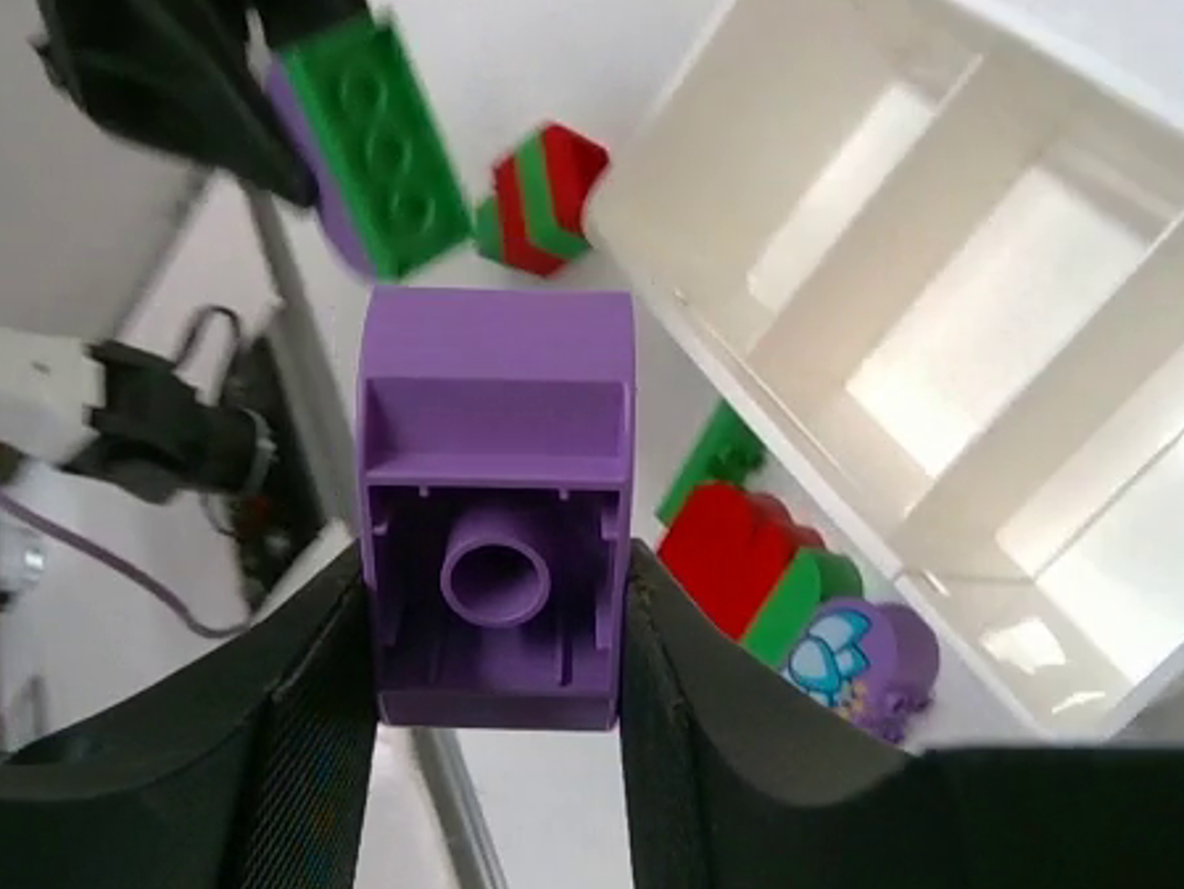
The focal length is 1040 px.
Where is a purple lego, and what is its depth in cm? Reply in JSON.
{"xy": [497, 394], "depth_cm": 11.5}
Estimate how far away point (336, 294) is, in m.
0.729
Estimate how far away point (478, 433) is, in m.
0.118
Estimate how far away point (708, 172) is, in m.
0.422
